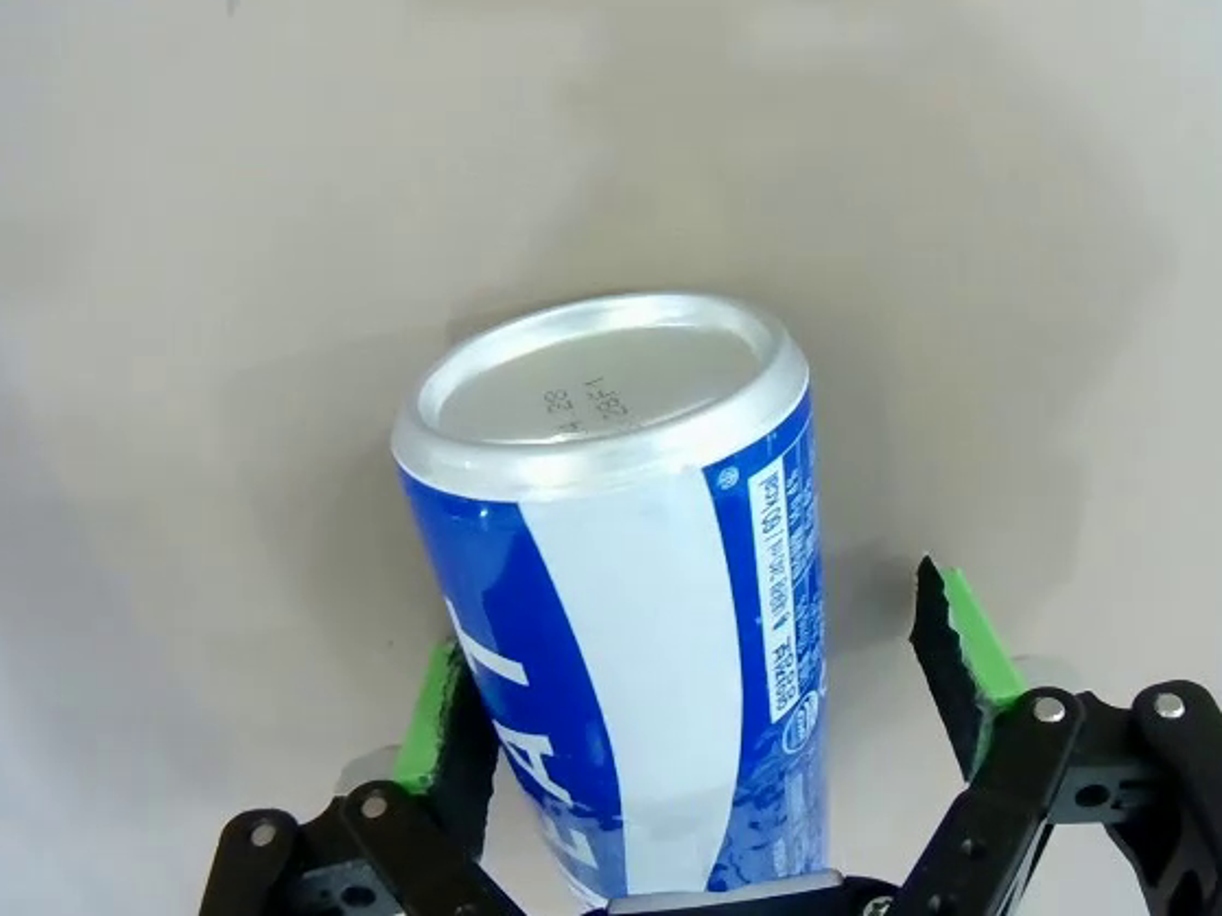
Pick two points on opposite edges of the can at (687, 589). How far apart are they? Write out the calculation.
Physical size ≈ 4.3 cm
Edges: (454, 618), (821, 574)
Size in the image = sqrt((821 - 454)^2 + (618 - 574)^2) = 370 px
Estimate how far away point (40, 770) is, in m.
0.160
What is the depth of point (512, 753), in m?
0.098
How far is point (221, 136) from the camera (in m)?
0.103
